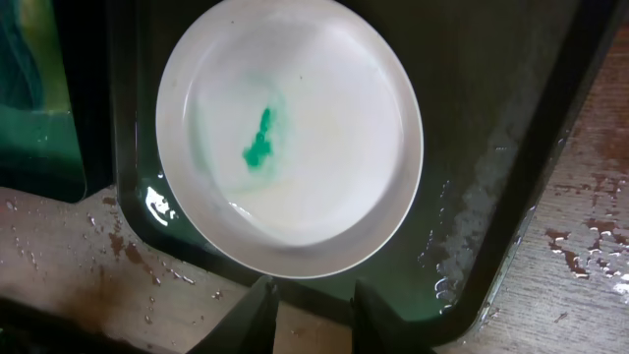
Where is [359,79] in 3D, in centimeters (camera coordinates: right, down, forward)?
(3.0, -6.1, 20.1)

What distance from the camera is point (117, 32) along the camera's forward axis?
9.60 inches

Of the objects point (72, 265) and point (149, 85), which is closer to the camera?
point (149, 85)

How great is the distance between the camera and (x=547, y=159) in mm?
177

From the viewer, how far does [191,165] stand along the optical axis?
26.1 cm

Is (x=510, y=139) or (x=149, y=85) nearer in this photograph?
(x=510, y=139)

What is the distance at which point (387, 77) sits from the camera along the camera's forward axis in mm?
194

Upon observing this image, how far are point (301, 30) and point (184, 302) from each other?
268 millimetres

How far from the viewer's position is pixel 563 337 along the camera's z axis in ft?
0.653

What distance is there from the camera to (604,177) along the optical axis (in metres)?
0.171

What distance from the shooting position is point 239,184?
0.251 m

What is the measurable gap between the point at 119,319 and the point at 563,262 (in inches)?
16.30

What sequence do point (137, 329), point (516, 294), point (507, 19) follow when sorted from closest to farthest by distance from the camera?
1. point (507, 19)
2. point (516, 294)
3. point (137, 329)

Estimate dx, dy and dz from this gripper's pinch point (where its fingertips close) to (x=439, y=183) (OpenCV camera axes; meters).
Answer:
(0.081, -0.030, 0.105)

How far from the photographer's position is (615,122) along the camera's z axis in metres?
0.164

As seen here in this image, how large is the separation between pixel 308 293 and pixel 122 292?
21.8 cm

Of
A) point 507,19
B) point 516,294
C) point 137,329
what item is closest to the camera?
point 507,19

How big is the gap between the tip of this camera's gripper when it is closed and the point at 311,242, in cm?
14.8

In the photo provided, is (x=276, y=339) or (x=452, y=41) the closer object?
(x=452, y=41)

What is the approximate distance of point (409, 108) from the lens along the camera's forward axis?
194 mm

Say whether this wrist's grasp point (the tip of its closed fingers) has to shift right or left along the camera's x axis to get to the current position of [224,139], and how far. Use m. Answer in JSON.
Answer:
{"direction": "left", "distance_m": 0.067}

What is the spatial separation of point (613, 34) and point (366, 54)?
121 mm

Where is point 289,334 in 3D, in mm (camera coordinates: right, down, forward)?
(-19, 137, 274)

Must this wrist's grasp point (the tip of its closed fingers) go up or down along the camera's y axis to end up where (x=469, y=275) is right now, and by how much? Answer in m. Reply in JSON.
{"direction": "down", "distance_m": 0.031}

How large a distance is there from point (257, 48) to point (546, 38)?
0.169 meters

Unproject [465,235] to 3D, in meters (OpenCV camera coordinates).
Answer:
(0.098, 0.038, 0.203)

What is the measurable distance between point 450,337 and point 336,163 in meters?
0.143
